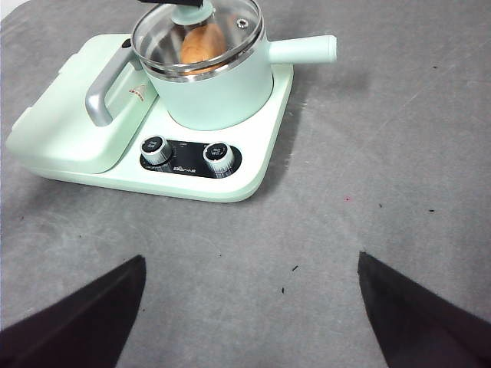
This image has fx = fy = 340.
Distance from the fingertips to the orange-brown potato at <203, 45>: thirty-five centimetres.
